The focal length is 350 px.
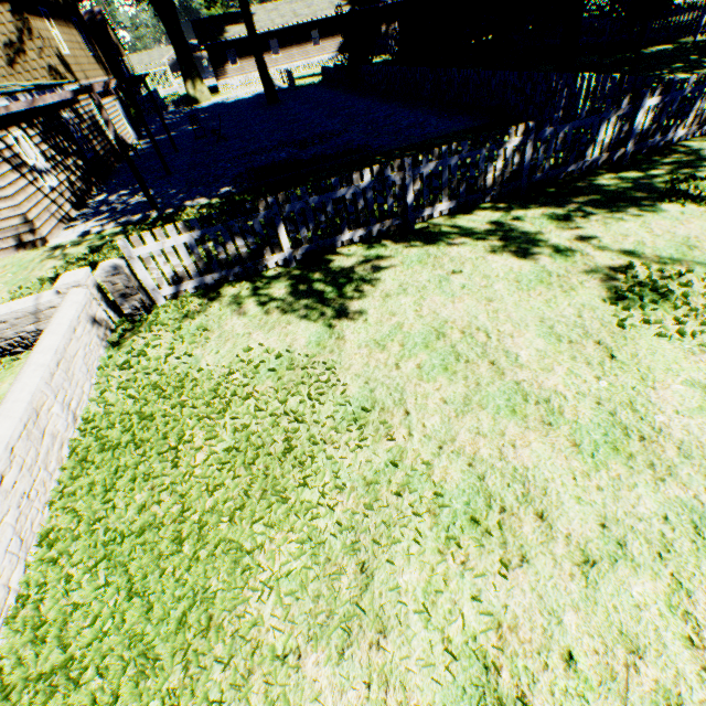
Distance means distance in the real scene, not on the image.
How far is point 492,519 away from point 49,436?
480 centimetres

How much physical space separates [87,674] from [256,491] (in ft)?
5.45

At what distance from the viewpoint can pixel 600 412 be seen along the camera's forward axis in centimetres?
348

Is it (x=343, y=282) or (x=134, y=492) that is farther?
(x=343, y=282)

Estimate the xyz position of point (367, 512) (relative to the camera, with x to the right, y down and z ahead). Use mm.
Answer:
(133, 1427, 3160)

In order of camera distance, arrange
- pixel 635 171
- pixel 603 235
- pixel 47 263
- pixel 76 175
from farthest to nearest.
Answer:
pixel 76 175 → pixel 47 263 → pixel 635 171 → pixel 603 235

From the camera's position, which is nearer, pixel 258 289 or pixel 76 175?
pixel 258 289

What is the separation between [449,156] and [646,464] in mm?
9655

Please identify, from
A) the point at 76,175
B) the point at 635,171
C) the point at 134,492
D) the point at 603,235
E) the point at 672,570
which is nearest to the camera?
the point at 672,570

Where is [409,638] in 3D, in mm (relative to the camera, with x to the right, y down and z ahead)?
(399, 2001, 2477)

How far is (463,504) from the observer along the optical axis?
3.07m

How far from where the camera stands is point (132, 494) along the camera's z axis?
145 inches

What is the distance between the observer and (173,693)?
2428 mm

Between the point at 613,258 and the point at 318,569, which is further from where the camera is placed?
the point at 613,258

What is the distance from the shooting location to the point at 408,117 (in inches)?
579

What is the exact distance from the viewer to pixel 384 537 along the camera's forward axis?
2.97m

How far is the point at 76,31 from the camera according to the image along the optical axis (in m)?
19.0

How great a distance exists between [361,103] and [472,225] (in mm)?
17013

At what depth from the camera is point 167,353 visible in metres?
5.45

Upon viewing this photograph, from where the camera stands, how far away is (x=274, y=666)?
8.17ft

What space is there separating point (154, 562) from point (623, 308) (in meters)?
5.82

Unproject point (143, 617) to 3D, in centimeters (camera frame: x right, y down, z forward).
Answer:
(-167, 212, 283)

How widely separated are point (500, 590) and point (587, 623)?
55cm
